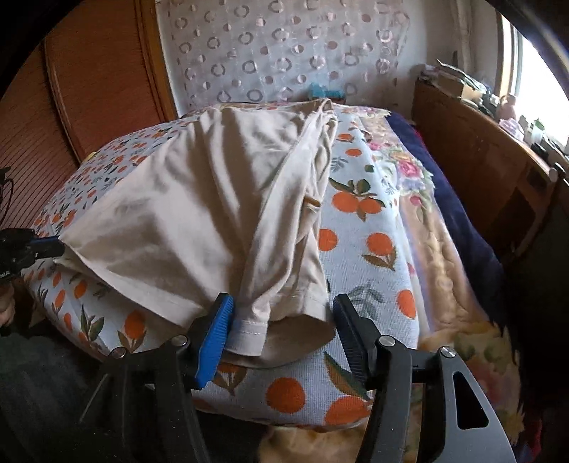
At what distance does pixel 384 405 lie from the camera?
47mm

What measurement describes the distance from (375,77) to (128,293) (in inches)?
80.73

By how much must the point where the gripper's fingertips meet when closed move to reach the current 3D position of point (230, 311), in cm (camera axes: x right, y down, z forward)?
(-2.9, 0.1, -1.3)

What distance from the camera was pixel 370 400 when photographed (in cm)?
10.4

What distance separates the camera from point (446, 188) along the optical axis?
1.944 ft

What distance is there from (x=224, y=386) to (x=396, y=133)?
44.97 inches

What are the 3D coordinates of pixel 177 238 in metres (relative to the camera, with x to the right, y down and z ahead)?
(-0.079, -0.004, 0.155)

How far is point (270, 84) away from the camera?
1.577 m

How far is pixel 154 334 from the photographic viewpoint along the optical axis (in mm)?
132

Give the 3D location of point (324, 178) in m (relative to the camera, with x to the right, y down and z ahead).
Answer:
(0.040, -0.061, 0.202)

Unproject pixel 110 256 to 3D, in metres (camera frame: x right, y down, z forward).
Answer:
(-0.153, 0.011, 0.154)

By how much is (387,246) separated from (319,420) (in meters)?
0.132

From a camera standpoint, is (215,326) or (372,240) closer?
(215,326)

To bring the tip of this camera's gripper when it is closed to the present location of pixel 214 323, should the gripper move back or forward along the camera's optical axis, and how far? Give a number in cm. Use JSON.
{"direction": "back", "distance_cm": 3.7}

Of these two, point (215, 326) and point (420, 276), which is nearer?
point (215, 326)

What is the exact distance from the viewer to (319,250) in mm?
162

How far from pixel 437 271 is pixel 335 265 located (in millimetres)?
406

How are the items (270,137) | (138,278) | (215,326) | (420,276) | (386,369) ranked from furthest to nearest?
(420,276)
(270,137)
(138,278)
(215,326)
(386,369)

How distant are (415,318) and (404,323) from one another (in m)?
0.011

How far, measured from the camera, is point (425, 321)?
0.361 m

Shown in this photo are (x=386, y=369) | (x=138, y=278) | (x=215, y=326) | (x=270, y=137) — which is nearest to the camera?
(x=386, y=369)

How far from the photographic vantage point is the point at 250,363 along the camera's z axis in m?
0.121

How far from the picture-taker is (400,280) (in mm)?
140

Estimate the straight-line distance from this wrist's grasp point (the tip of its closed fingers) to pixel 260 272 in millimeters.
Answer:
24

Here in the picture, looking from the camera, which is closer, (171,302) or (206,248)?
(171,302)

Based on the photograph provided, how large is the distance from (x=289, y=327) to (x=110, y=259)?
0.529 ft

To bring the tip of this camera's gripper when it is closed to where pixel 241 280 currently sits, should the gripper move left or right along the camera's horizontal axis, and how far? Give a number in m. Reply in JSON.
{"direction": "left", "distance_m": 0.028}
